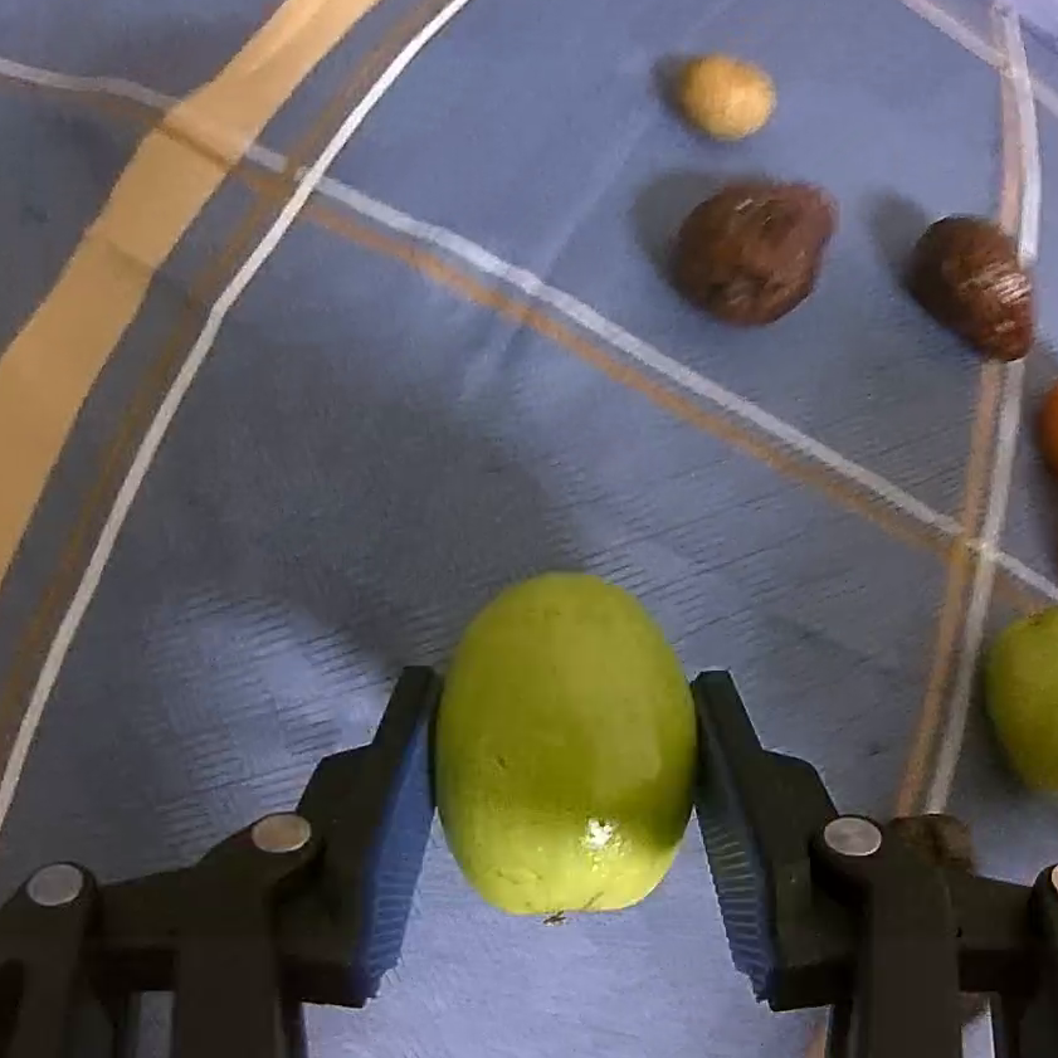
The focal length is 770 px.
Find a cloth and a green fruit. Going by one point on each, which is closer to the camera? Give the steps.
Cloth: pixel (39, 302), depth ~ 14.5 cm
Green fruit: pixel (564, 745), depth ~ 9.5 cm
Depths: 9.5 < 14.5
Closer: green fruit
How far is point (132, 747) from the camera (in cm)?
12.7
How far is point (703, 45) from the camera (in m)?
0.210
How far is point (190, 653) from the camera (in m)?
0.135
